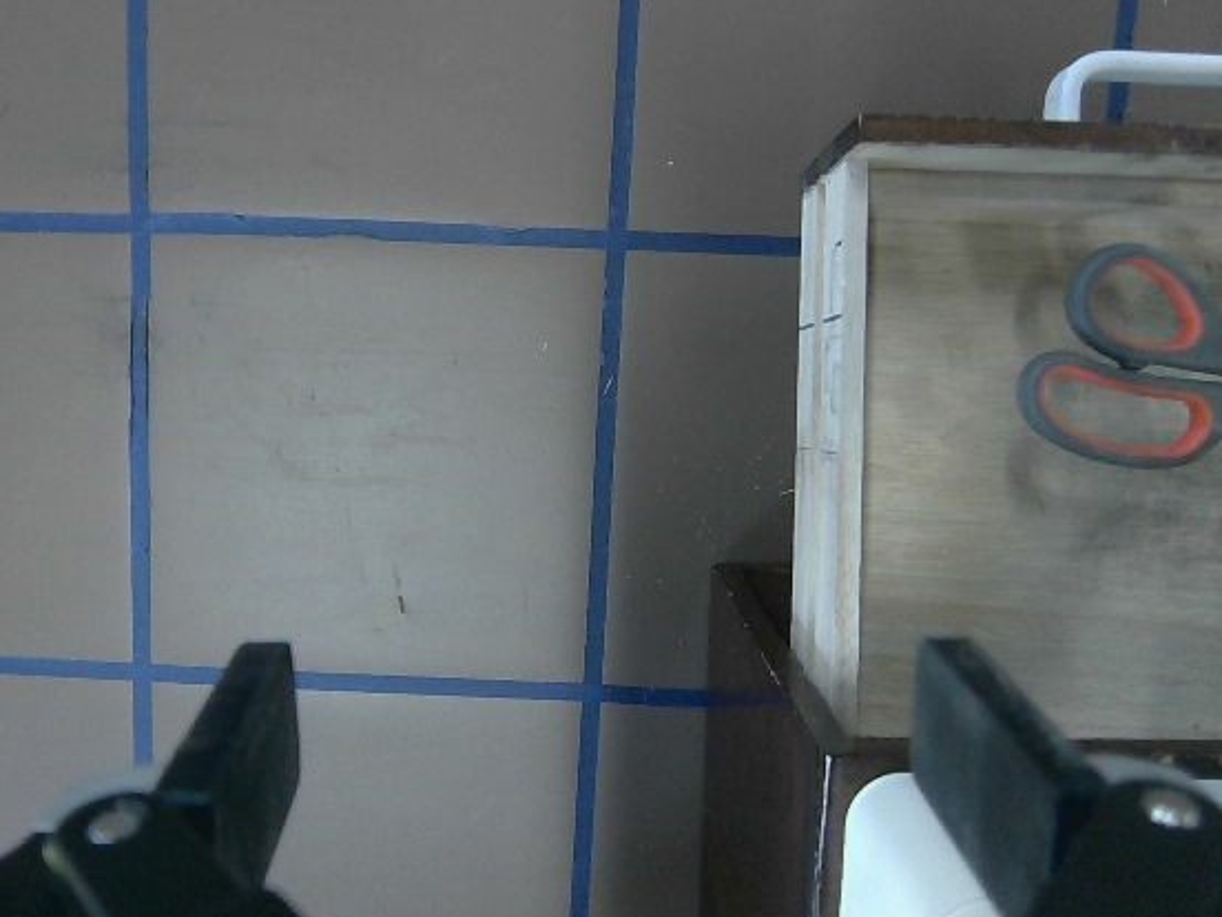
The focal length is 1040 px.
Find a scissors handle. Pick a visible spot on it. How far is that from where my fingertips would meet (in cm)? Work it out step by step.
Where the fingertips would meet: pixel (606, 649), depth ≈ 15.9 cm
Scissors handle: pixel (1052, 368), depth ≈ 41.0 cm
Ahead = object depth - fingertip depth = 41.0 - 15.9 = 25.1 cm
Right of the fingertips ≈ 19.5 cm
Down from the fingertips ≈ -5.0 cm
Straight-line distance = √(ahead² + right² + down²) = √(25.1² + 19.5² + (-5.0)²) = 32.2 cm
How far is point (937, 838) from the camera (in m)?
0.291
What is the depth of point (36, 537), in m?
0.543
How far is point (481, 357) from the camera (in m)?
0.526
